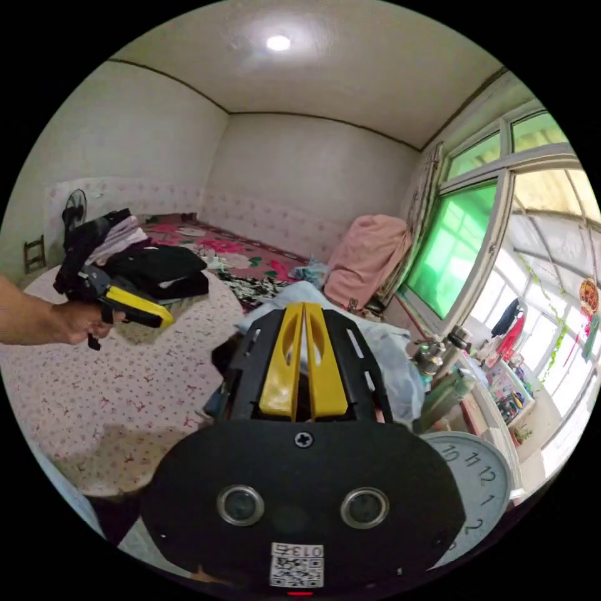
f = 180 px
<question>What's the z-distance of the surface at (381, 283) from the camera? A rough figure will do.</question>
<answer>Approx. 152 centimetres.</answer>
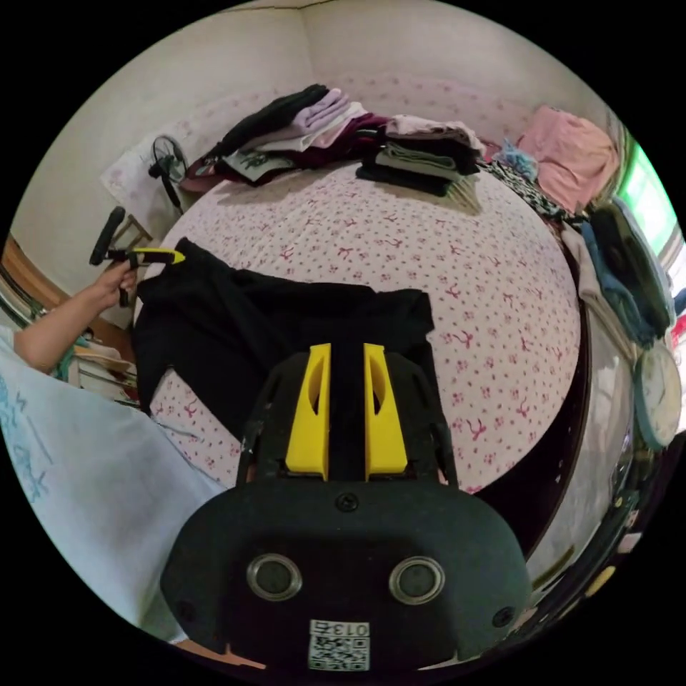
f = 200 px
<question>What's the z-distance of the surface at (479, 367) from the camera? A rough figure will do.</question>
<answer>Approx. 24 centimetres.</answer>
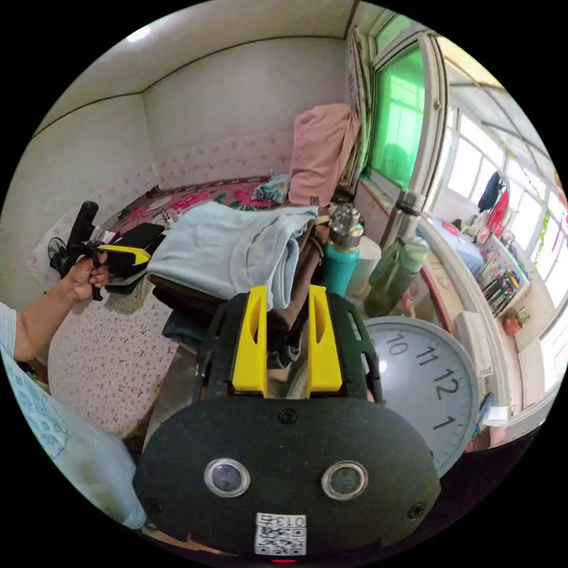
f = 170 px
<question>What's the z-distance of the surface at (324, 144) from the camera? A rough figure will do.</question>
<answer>Approx. 106 centimetres.</answer>
